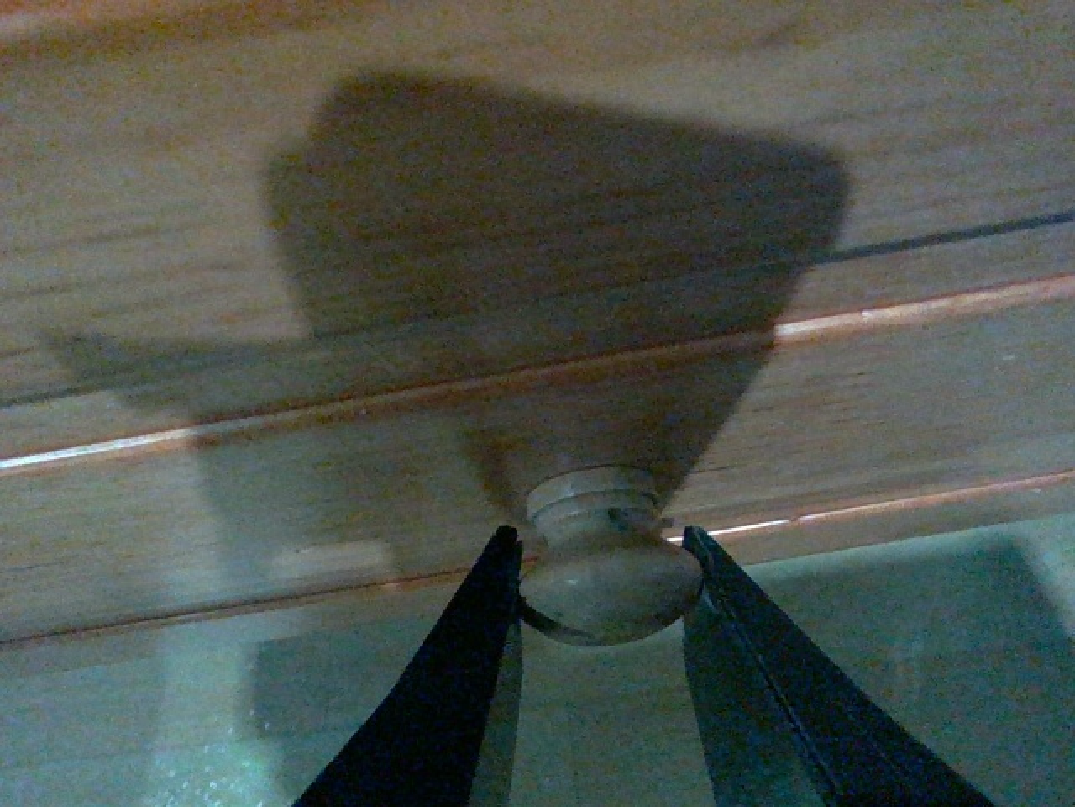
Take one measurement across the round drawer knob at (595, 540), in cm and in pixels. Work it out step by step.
Physical size ≈ 2.3 cm
Opposite edges: (569, 473), (633, 639)
Apparent size = √((633 − 569)² + (639 − 473)²) = 178 px
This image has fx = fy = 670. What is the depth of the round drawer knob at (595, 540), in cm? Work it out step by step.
Distance from the camera = focal length × physical size ÷ apparent size = 670 × 2.3 ÷ 178 = 8.7 cm
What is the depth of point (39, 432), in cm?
7.1
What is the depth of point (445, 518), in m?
0.102
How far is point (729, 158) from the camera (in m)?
0.054
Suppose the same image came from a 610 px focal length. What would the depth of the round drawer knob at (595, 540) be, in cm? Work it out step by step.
Distance from the camera = focal length × physical size ÷ apparent size = 610 × 2.3 ÷ 178 = 7.9 cm
